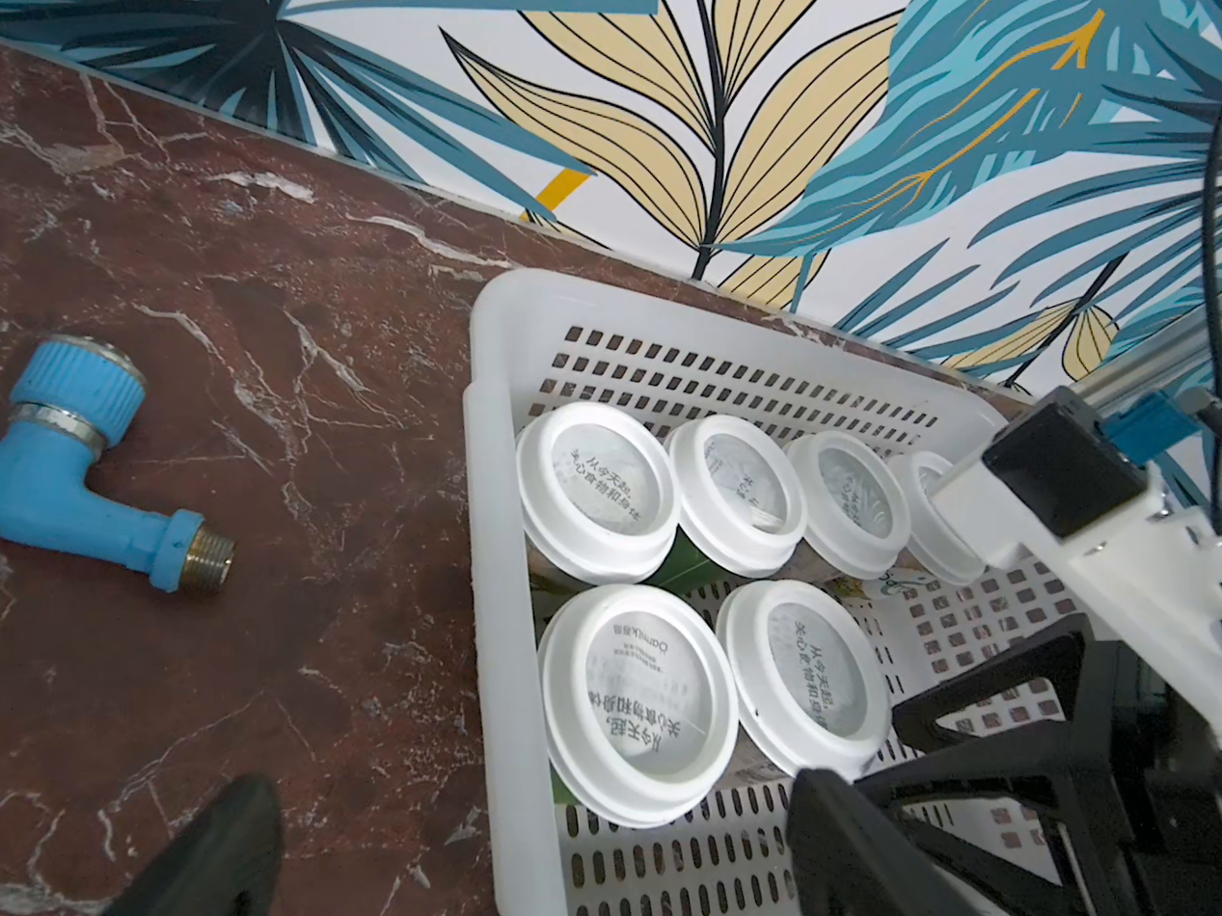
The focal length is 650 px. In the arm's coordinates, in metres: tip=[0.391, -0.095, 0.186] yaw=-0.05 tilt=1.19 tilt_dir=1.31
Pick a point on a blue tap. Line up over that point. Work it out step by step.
Blue tap: at (40, 498)
Where the gripper would land: (298, 897)
Gap right in the picture: about -0.113 m
Gap up in the picture: about 0.099 m
Picture right, in the arm's axes = (cos(yaw), sin(yaw)) = (cos(-0.05), sin(-0.05)) = (0.999, -0.050)
Picture up, in the arm's axes = (-sin(yaw), cos(yaw)) = (0.050, 0.999)
Move = gap right * picture right + gap up * picture up = -0.113 * (0.999, -0.050) + 0.099 * (0.050, 0.999) = (-0.108, 0.105) m
New position = tip + move = (0.391, -0.095) + (-0.108, 0.105) = (0.283, 0.010) m
Distance to move = sqrt((-0.108)^2 + 0.105^2) = 0.151 m
Lined up before the move (within 0.02 m)? 0.151 >= 0.02, so no
